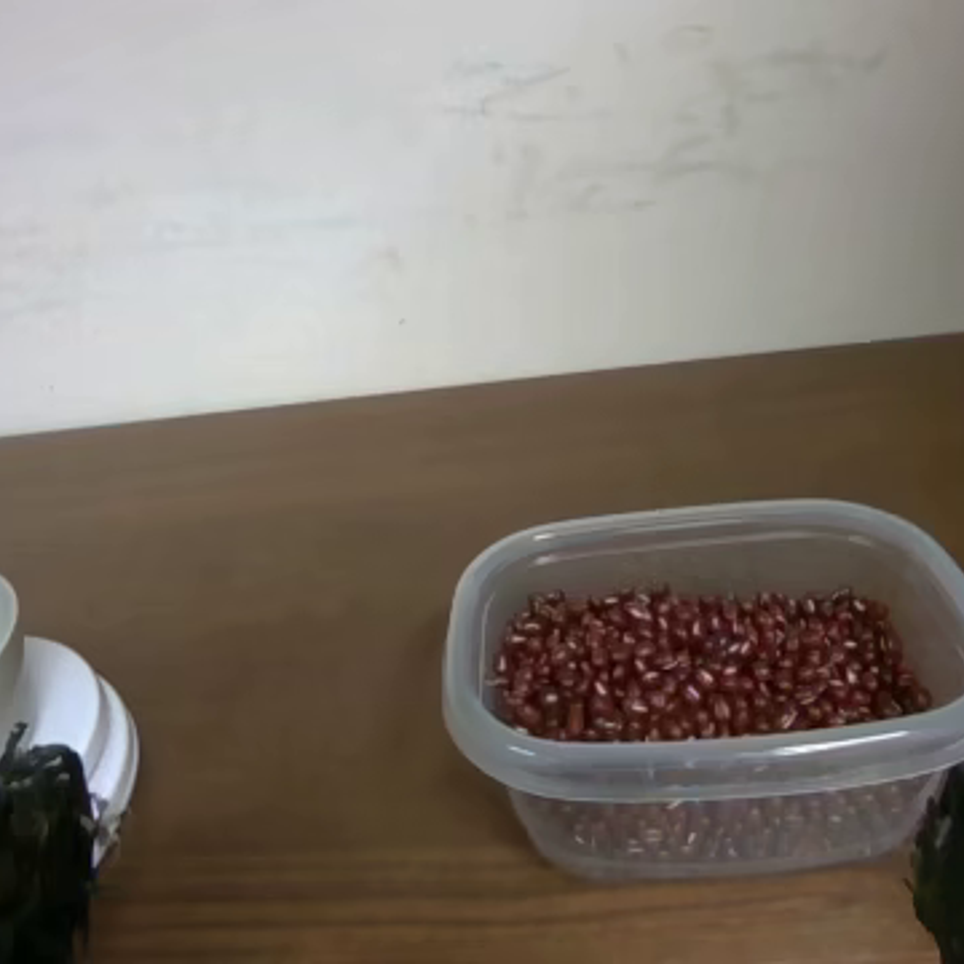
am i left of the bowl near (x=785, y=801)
yes
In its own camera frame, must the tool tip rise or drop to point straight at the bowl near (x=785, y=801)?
down
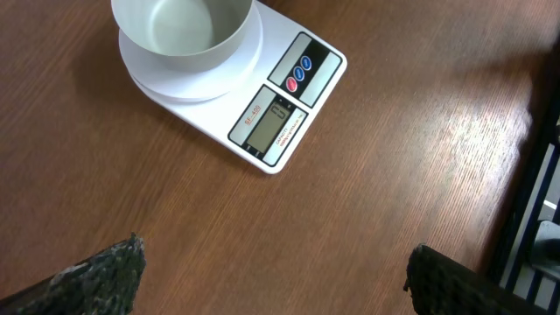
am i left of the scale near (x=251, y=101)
no
